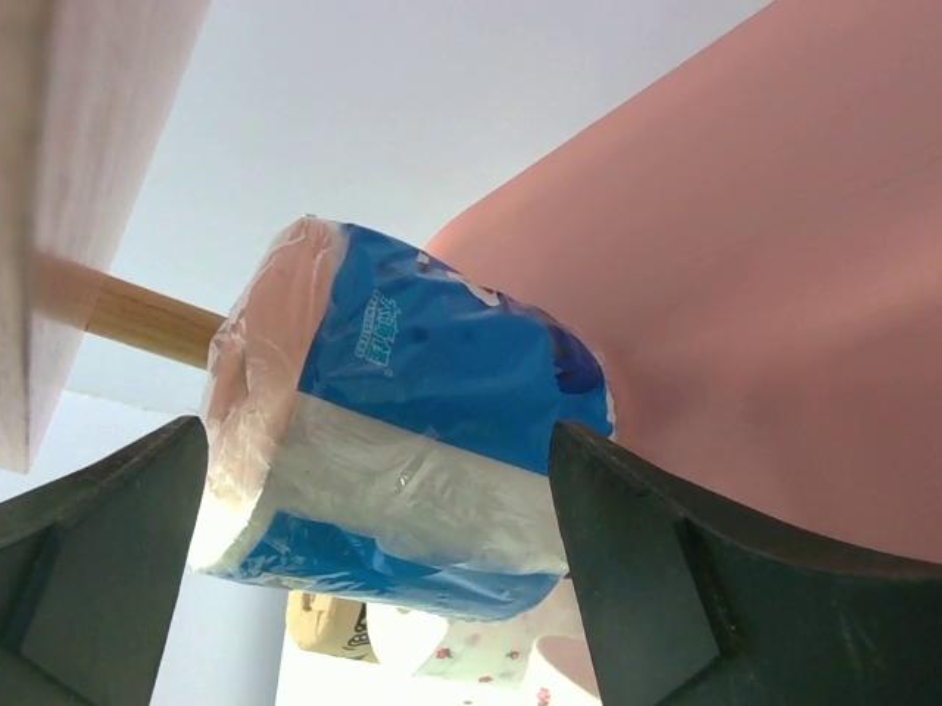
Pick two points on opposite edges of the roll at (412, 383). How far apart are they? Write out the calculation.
Actual size ≈ 8.5 cm
Endpoints: (376, 601), (433, 260)
Size in the image = √((433 - 376)² + (601 - 260)²) = 346 px
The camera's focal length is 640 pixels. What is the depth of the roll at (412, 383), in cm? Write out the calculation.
Distance = focal length × actual size / size in the image = 640 × 8.5 / 346 = 15.7 cm
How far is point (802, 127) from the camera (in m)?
0.173
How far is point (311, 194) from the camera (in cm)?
55.0
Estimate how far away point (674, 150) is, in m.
0.214
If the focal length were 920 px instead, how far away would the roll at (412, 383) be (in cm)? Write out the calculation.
Distance = focal length × actual size / size in the image = 920 × 8.5 / 346 = 22.6 cm
